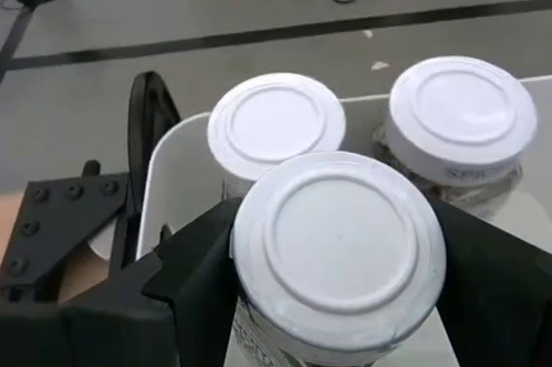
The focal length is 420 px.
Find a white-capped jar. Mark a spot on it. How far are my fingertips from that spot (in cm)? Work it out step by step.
Where the fingertips would meet: at (327, 222), depth ≈ 11.0 cm
White-capped jar: at (338, 241), depth ≈ 8.7 cm
Forward = object depth − fingertip depth = 8.7 − 11.0 = -2.3 cm
Right of the fingertips ≈ 0.0 cm
Down from the fingertips ≈ 0.0 cm
Total distance = √(forward² + right² + down²) = √((-2.3)² + 0.0² + 0.0²) = 2.3 cm
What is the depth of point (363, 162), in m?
0.098
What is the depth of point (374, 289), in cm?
8.3
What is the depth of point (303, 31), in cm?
158.5
